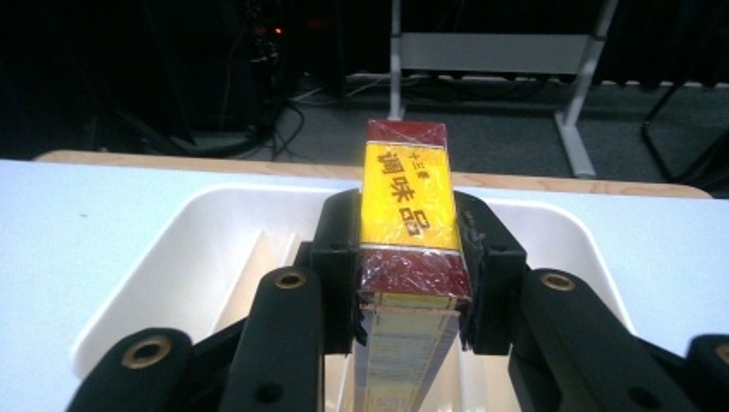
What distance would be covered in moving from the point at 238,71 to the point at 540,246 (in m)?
1.485

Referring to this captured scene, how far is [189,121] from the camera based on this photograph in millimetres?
1561

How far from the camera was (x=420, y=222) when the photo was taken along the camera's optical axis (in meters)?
0.088

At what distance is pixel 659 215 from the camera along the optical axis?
333 mm

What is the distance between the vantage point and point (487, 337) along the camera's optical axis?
79 millimetres

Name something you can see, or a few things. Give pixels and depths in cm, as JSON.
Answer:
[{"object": "box", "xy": [406, 201], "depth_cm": 9.1}, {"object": "tray", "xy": [162, 265], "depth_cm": 20.6}]

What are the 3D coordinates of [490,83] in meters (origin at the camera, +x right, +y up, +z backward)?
(0.704, 0.679, -2.066)

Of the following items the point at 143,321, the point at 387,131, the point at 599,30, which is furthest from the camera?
the point at 599,30

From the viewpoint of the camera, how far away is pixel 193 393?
5.7cm

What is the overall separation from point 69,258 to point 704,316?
1.640 ft

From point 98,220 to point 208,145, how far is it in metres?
1.327

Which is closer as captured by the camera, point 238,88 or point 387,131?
point 387,131

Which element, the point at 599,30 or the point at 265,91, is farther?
the point at 265,91

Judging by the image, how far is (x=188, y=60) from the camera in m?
1.388

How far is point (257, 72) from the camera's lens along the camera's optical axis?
158.9 centimetres

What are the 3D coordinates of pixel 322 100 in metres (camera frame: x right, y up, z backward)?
(-0.222, 0.564, -2.002)

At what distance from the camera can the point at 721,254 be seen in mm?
297

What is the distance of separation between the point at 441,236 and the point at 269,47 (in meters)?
1.828
